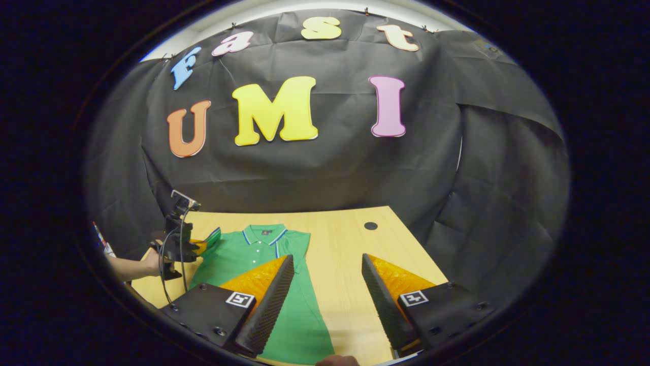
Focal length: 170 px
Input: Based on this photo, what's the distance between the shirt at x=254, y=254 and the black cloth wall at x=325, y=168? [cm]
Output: 45.3 cm
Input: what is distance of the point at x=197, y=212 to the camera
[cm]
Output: 68.2 cm
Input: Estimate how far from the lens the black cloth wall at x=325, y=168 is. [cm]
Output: 64.8 cm
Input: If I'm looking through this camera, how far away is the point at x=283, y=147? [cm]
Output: 60.6 cm
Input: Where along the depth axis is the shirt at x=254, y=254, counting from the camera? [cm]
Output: 45.4 cm
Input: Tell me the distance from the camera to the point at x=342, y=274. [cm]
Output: 38.8 cm
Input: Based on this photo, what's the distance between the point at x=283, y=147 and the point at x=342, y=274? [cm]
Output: 54.5 cm
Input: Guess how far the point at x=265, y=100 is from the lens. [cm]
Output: 53.1 cm
